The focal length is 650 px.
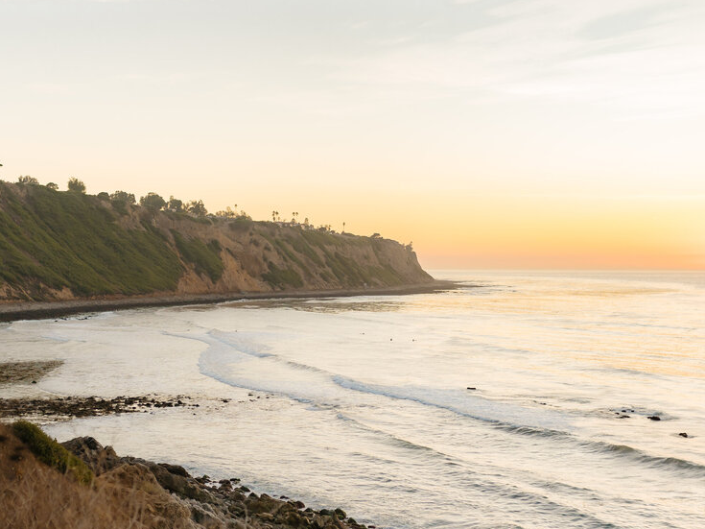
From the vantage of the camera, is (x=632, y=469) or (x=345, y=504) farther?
(x=632, y=469)

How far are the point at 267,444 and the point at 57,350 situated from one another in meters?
28.8

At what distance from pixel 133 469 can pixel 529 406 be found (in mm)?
19733

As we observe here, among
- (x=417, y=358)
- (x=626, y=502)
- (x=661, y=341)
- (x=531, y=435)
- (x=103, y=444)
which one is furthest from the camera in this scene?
(x=661, y=341)

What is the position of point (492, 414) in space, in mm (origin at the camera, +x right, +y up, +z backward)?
(5592, -6046, -26226)

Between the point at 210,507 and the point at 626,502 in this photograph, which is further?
the point at 626,502

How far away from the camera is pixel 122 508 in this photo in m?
4.69

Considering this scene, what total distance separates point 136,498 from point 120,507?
0.56 feet

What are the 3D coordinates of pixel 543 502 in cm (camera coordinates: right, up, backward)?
(466, -585, -1593)

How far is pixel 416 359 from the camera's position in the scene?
42944mm

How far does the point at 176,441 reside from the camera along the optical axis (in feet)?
69.7

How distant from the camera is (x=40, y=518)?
4.89 m

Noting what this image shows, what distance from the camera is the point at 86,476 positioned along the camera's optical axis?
41.1ft

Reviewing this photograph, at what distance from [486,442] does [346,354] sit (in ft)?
79.2

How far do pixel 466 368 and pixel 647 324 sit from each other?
42.3 m

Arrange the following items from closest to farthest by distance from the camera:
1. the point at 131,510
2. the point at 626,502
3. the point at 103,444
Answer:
1. the point at 131,510
2. the point at 626,502
3. the point at 103,444

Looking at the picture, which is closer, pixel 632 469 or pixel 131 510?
pixel 131 510

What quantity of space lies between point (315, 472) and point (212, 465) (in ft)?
10.0

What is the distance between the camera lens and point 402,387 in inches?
1285

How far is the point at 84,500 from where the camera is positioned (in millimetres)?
4739

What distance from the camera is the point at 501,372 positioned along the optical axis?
37829mm

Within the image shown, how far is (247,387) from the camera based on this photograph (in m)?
32.2

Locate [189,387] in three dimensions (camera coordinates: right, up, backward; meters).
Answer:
(-8.07, -6.10, -31.64)
